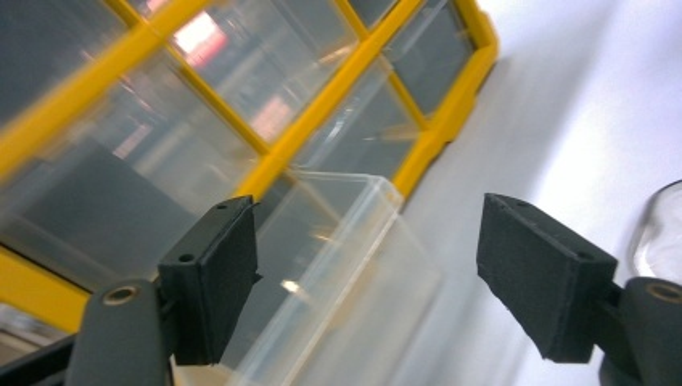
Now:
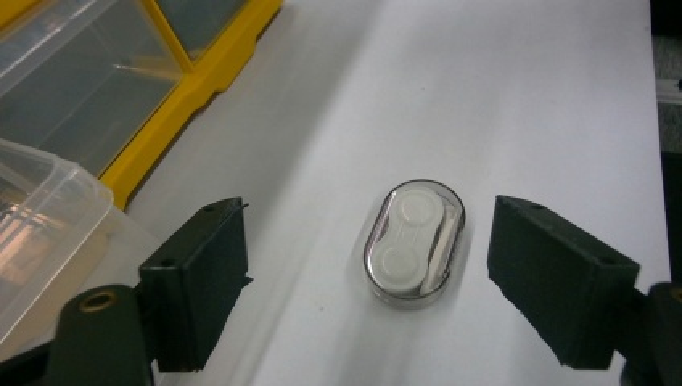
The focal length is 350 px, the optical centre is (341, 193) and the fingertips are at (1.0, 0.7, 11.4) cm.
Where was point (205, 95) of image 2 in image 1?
[437, 146]
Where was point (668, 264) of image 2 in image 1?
out of view
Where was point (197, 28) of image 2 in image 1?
[428, 95]
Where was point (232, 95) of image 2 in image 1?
[460, 143]
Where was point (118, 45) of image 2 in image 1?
[372, 123]
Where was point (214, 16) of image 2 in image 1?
[440, 84]
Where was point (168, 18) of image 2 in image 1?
[410, 91]
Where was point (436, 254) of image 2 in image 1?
out of view
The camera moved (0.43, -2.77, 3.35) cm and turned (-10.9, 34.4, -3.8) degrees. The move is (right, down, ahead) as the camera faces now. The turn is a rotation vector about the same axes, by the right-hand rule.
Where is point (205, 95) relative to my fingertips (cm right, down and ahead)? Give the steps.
Same point in image 1: (437, 146)
Lens distortion: small
Corrected for the turn = (437, 146) rotated by (10.9, -34.4, 3.8) degrees = (225, 72)
Parallax in y = 72 - 95 = -23 px
Pixels from centre = 72 - 193 = -121 px
Depth = (focal length * move down - pixels from centre * move ahead) / parallax = (350 * (-2.77) - (-121) * 3.35) / (-23) = (-969.5 - (-405.35)) / (-23) = -564.15 / (-23) = 24.5 cm
Right of the camera = (x - centre x) * depth / focal length = (205 - 341) * 24.5 / 350 = -9.5 cm
Down from the camera = (y - centre y) * depth / focal length = (95 - 193) * 24.5 / 350 = -6.9 cm
From the fingertips = (right, down, depth) - fingertips = (-9.5, -6.9, 24.5) - (1.0, 0.7, 11.4) = (-10.5, -7.6, 13.1) cm
If I closed now, would that point be between the fingertips? no
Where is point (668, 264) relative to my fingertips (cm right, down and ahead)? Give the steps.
Same point in image 1: out of view, so can't triangulate
Estimated depth ≈ 15.9 cm
Right of the camera ≈ 15.0 cm
Down from the camera ≈ 3.3 cm
From the fingertips = (right, down, depth) - fingertips = (15.0, 3.3, 15.9) - (1.0, 0.7, 11.4) = (14.0, 2.6, 4.5) cm
If I closed now, would that point be between the fingertips? no
